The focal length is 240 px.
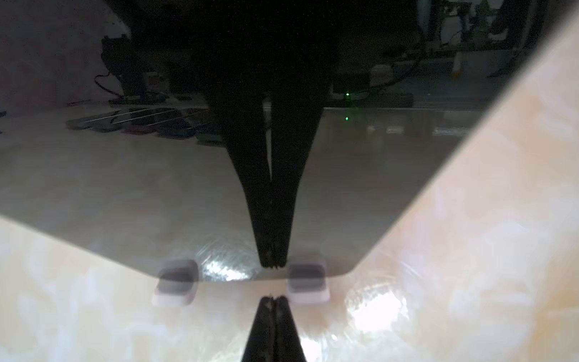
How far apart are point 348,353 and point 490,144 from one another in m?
0.100

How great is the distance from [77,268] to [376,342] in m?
0.137

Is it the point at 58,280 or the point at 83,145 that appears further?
the point at 58,280

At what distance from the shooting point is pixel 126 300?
0.106 meters

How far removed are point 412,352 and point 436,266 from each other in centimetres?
3.5

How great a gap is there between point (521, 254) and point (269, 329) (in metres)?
0.106

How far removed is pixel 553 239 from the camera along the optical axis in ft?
0.347

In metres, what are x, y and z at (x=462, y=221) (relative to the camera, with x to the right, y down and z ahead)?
(0.070, 0.015, 0.105)

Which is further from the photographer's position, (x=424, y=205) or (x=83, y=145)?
(x=424, y=205)

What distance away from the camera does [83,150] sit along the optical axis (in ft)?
0.277

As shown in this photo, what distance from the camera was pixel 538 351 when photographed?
0.108m

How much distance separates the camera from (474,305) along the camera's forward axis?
107mm

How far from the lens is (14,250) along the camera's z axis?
10.4 cm

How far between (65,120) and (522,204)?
0.182 m

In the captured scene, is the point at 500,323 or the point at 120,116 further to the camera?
the point at 500,323

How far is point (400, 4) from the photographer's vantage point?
0.097 feet

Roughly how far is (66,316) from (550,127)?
8.75 inches

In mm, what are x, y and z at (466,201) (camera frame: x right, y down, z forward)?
(72, 8, 105)

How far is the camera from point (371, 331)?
0.107 meters

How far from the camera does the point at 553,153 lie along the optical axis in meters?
0.104

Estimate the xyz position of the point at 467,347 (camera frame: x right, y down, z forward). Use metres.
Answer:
(0.073, 0.064, 0.108)
